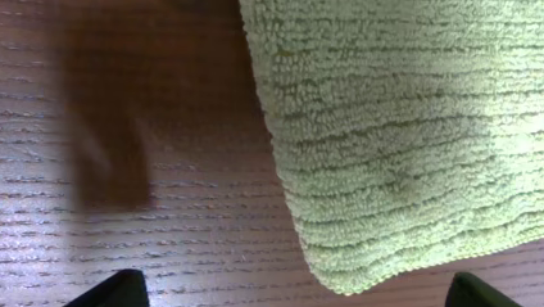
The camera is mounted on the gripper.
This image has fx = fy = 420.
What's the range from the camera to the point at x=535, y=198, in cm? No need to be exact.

Roughly 15 centimetres.

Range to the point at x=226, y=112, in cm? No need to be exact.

The point at x=226, y=112 sits about 12 centimetres away.

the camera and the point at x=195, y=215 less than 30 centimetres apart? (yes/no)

yes

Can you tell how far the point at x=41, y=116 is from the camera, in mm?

I'd estimate 104 millimetres.

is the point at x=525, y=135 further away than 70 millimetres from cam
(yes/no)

yes

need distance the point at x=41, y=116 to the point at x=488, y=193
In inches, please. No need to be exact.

Estimated: 5 inches.

